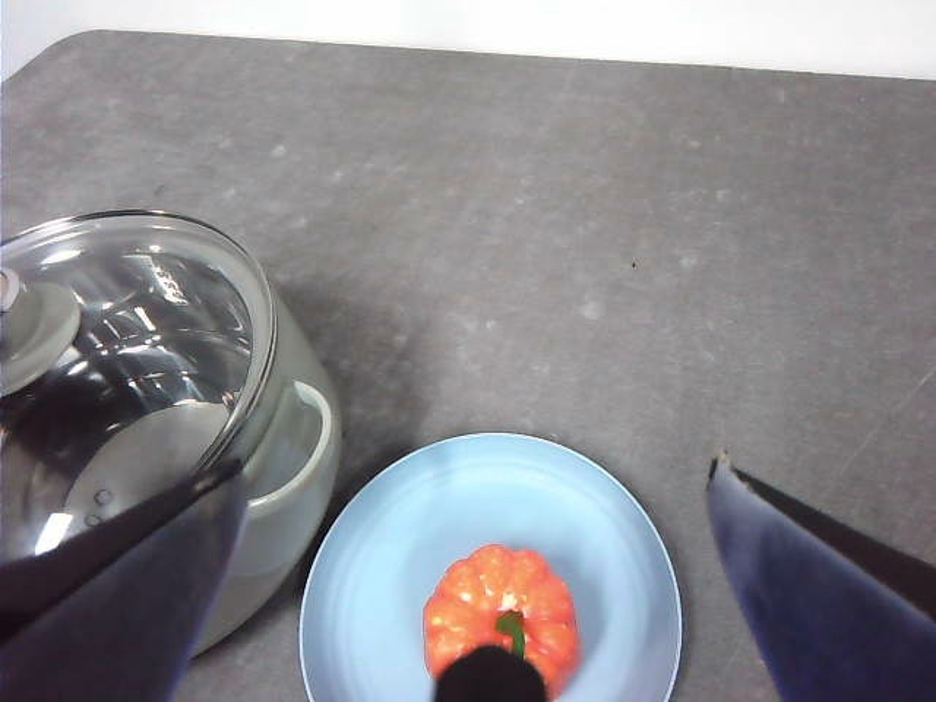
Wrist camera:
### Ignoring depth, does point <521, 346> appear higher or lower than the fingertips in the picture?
Higher.

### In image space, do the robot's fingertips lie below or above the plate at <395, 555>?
Above.

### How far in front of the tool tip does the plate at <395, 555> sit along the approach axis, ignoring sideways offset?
20.5 centimetres.

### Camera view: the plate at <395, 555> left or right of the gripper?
Left.

